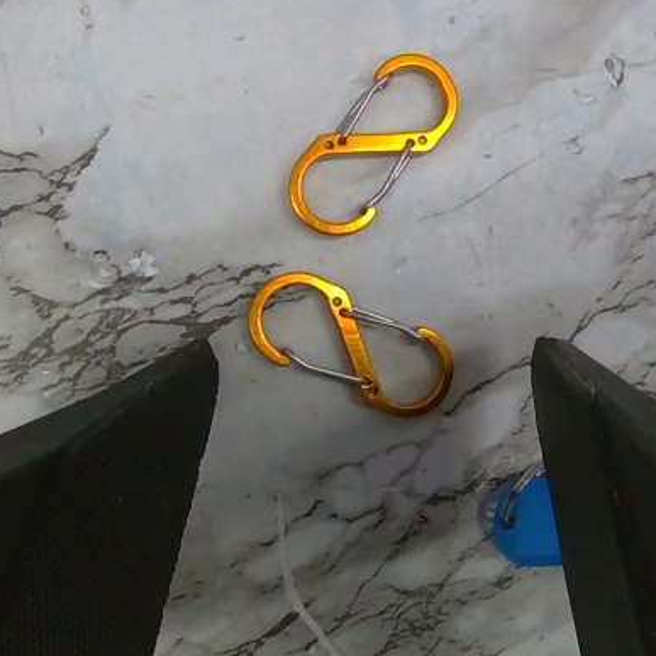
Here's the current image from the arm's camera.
The vertical direction in the picture that takes the blue-tagged key at (526, 534) to the orange clip at (344, 314) is up.
As seen in the photo, from the blue-tagged key at (526, 534) the gripper is off to the left.
from the camera's view, the orange clip at (344, 314) is, relative to the blue-tagged key at (526, 534), on the left.
